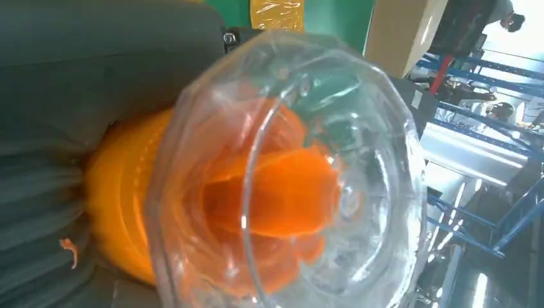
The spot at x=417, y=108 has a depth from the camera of 888 millimeters.
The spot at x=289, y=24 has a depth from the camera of 411 millimeters.
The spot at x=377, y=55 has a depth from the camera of 729 millimeters.
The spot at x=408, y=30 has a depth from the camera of 655 millimeters.
